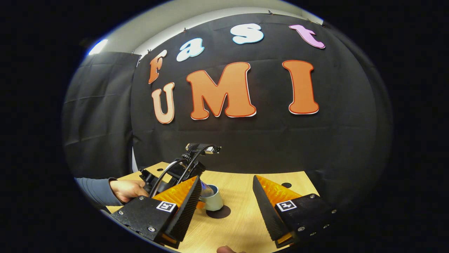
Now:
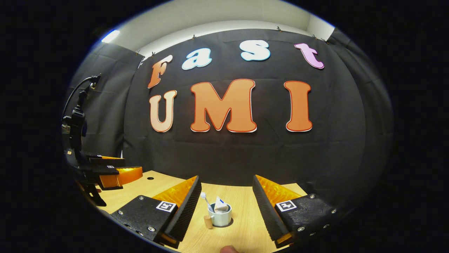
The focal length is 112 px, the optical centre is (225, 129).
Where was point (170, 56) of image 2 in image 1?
[165, 51]
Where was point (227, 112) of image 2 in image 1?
[224, 98]
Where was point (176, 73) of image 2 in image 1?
[172, 66]
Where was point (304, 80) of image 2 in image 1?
[305, 60]
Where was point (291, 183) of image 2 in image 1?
[298, 172]
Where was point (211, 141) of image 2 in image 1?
[212, 128]
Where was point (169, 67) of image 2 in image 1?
[165, 61]
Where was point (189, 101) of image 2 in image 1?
[187, 91]
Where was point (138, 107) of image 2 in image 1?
[142, 103]
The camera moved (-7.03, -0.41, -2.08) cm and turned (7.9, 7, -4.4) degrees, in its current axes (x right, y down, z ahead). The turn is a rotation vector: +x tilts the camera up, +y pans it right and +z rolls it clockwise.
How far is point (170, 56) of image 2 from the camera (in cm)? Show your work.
Same point in image 1: (165, 51)
Lens distortion: too large to triangulate
Estimated depth: about 73.5 cm
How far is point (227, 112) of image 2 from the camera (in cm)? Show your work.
Same point in image 1: (224, 98)
Lens distortion: too large to triangulate
Estimated depth: about 58.1 cm
